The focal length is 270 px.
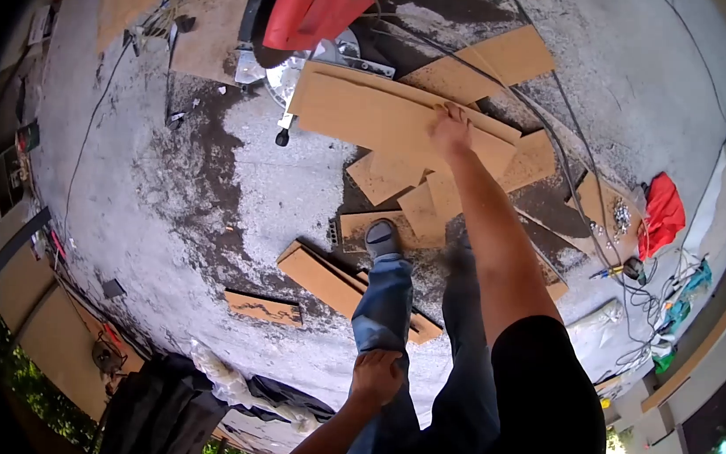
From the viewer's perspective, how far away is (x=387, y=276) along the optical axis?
33.66 inches

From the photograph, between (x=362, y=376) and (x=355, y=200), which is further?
(x=355, y=200)

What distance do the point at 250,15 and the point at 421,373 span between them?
170.6 cm

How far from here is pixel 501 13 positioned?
529 millimetres

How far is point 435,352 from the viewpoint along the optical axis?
1.302 m

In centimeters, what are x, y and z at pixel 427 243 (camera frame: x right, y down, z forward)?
(22.4, 6.0, 93.5)

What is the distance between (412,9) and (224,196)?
0.929 metres

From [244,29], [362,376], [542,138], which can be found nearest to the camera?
[244,29]

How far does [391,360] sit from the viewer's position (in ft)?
1.783

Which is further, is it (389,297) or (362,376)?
(389,297)

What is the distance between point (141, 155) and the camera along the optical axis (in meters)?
0.951

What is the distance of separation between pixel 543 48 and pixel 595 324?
4.664 feet

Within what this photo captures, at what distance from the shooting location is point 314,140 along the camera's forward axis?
80.7 centimetres

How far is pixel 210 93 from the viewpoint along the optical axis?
773 mm

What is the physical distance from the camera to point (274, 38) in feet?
0.861

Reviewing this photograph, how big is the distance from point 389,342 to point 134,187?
1444 millimetres

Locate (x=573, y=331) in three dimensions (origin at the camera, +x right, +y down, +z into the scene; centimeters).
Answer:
(116.2, 60.1, 109.5)

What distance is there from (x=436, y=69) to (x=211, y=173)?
0.873 meters

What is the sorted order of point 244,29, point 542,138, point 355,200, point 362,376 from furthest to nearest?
point 355,200 → point 542,138 → point 362,376 → point 244,29

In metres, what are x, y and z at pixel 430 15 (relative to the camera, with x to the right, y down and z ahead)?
(0.177, -0.596, 0.578)

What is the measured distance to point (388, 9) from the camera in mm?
592

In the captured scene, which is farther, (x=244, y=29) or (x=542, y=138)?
(x=542, y=138)

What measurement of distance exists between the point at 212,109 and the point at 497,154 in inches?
37.09
